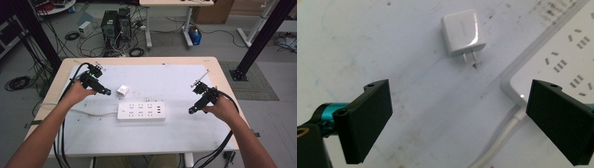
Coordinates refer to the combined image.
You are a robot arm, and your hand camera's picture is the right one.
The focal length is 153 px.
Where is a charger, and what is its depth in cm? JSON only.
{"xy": [464, 32], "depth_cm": 18.9}
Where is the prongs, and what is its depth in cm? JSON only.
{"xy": [473, 56], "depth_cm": 21.0}
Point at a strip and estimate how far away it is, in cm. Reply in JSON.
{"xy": [563, 66], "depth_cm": 17.8}
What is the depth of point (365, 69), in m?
0.210
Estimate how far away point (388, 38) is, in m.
0.216
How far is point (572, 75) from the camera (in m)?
0.176
